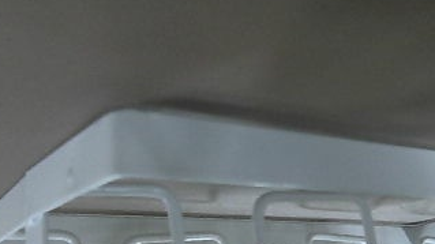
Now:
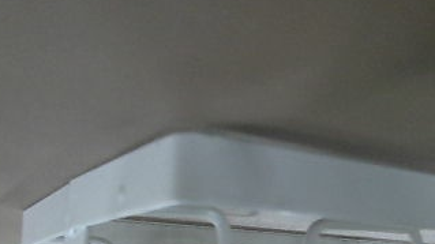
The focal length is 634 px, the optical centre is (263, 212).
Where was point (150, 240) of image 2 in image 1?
[116, 233]
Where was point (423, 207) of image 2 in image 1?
[363, 173]
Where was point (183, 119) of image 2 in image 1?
[119, 97]
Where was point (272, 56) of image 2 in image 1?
[183, 24]
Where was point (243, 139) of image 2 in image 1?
[180, 115]
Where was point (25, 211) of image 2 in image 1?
out of view
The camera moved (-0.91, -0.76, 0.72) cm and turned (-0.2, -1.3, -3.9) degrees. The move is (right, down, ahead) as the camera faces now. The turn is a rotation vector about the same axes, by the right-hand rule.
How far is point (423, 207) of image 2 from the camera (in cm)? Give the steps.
Same point in image 1: (363, 173)
Lens distortion: small
With the camera's turn undone = (363, 173) rotated by (0.2, 1.3, 3.9) degrees = (380, 178)
Shift in x = 380 - 423 = -43 px
Pixels from centre = 380 - 263 = 117 px
Depth = (focal length * move right - pixels from centre * move ahead) / shift = (634 * (-0.91) - 117 * 0.72) / (-43) = (-576.94 - 84.24) / (-43) = -661.18 / (-43) = 15.4 cm
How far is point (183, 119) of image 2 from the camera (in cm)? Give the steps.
Same point in image 1: (119, 97)
Lens distortion: small
With the camera's turn undone = (119, 97) rotated by (0.2, 1.3, 3.9) degrees = (142, 86)
Shift in x = 142 - 183 = -41 px
Pixels from centre = 142 - 263 = -121 px
Depth = (focal length * move right - pixels from centre * move ahead) / shift = (634 * (-0.91) - (-121) * 0.72) / (-41) = (-576.94 - (-87.12)) / (-41) = -489.82 / (-41) = 11.9 cm
